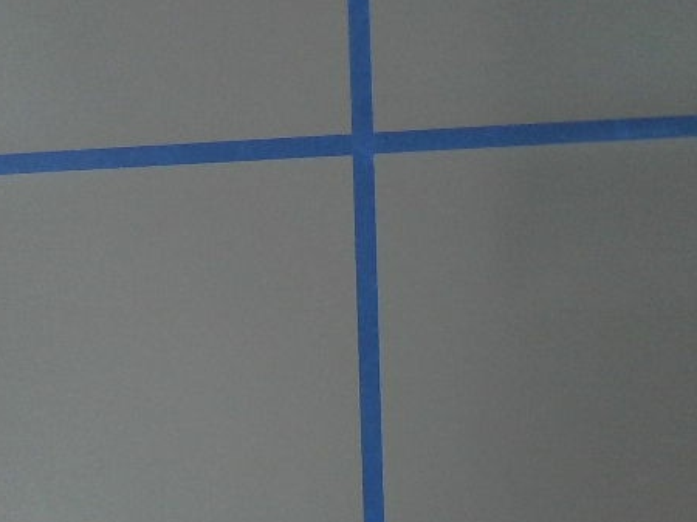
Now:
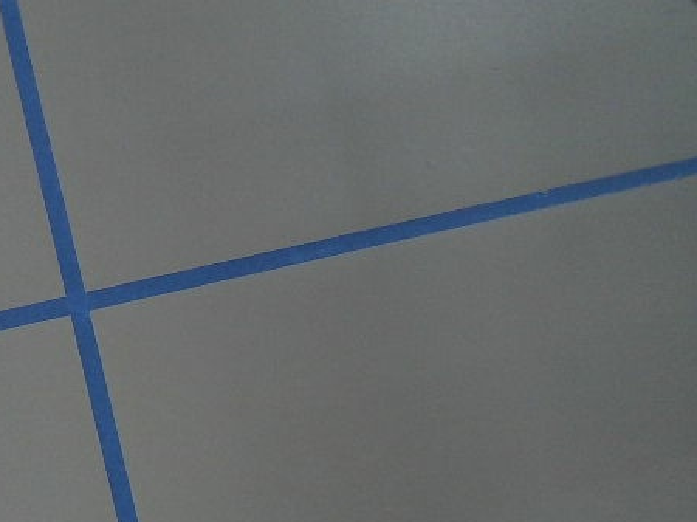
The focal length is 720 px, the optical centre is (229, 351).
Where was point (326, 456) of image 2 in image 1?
[602, 365]
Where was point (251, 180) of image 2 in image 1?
[591, 32]
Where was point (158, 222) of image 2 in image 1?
[472, 65]
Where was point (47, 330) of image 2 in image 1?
[322, 167]
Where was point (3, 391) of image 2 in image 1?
[267, 224]
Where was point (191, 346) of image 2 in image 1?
[477, 213]
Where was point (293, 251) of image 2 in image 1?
[621, 125]
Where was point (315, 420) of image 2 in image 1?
[599, 324]
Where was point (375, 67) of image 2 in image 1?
out of view
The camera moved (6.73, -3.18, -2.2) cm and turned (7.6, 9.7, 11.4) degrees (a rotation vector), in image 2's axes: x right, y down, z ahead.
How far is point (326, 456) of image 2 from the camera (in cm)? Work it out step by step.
Same point in image 1: (602, 365)
Lens distortion: small
With the camera's turn undone = (602, 365) rotated by (-7.6, -9.7, -11.4) degrees = (465, 399)
Parallax in x = 465 - 326 = 139 px
Pixels from centre = 465 - 229 = 236 px
Depth = (focal length * move right - pixels from centre * move ahead) / parallax = (720 * 6.73 - 236 * (-2.2)) / 139 = (4845.6 - (-519.2)) / 139 = 5364.8 / 139 = 38.6 cm
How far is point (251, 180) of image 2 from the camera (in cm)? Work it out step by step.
Same point in image 1: (591, 32)
Lens distortion: small
With the camera's turn undone = (591, 32) rotated by (-7.6, -9.7, -11.4) degrees = (384, 109)
Parallax in x = 384 - 251 = 133 px
Pixels from centre = 384 - 229 = 155 px
Depth = (focal length * move right - pixels from centre * move ahead) / parallax = (720 * 6.73 - 155 * (-2.2)) / 133 = (4845.6 - (-341)) / 133 = 5186.6 / 133 = 39.0 cm
